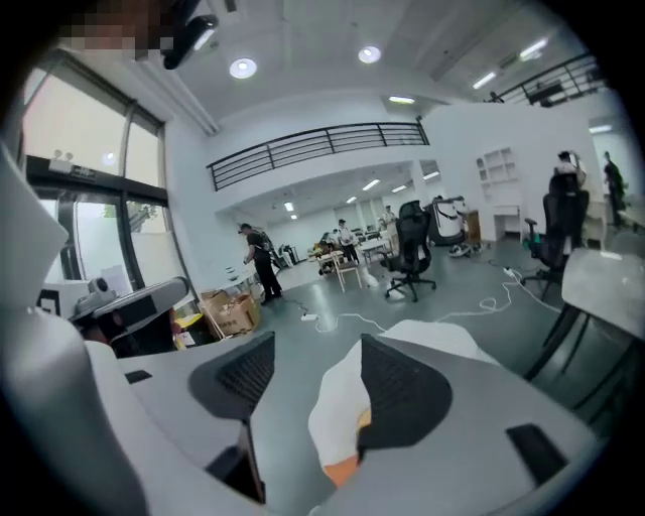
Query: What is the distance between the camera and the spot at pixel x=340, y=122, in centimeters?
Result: About 319.8 centimeters
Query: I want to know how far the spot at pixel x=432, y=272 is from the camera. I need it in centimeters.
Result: About 207.5 centimeters
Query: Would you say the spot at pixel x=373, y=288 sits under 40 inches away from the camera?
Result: No
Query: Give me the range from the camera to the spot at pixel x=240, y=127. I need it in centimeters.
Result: About 293.4 centimeters
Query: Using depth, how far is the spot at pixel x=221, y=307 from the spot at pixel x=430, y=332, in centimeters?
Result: About 248.2 centimeters
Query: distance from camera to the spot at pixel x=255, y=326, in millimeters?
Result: About 2162 millimeters
